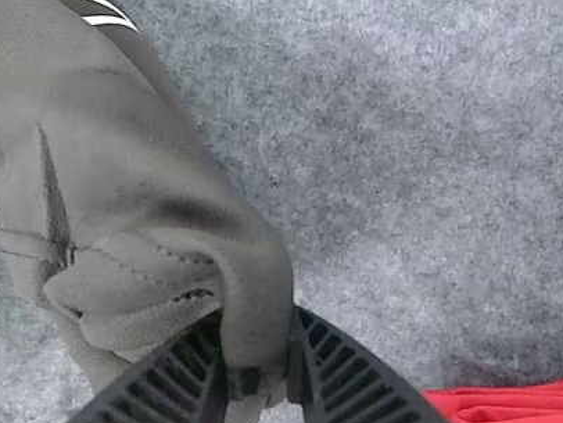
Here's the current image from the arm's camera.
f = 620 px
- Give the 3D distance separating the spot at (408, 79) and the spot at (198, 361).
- The distance is about 16.8 cm.
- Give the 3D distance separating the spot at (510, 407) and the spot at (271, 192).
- The distance is about 11.9 cm.
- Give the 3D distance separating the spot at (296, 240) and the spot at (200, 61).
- The distance is about 7.9 cm.
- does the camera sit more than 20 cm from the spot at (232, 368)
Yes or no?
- no
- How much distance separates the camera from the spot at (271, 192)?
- 24.7 cm.
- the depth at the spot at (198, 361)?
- 11.3 cm or so.
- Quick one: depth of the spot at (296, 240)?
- 25.0 cm or so.
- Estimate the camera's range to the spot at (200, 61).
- It's 24.2 cm away.
